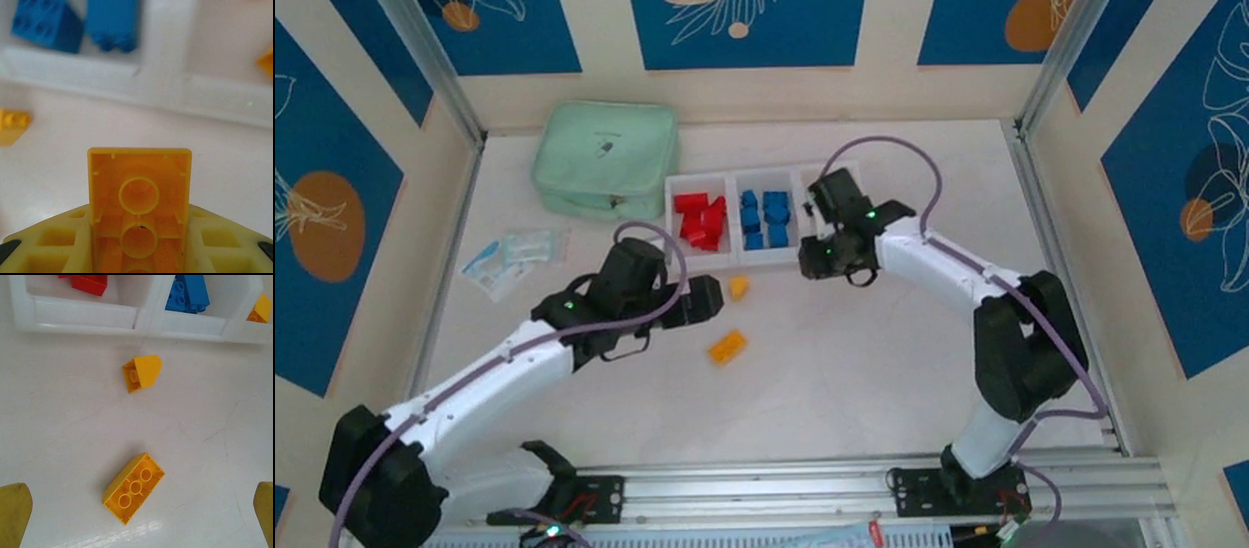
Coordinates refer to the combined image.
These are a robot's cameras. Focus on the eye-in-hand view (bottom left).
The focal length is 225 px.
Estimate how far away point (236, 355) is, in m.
0.335
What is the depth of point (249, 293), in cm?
24.1
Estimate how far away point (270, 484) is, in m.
0.085
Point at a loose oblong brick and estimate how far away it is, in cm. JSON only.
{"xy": [134, 488], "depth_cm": 21.8}
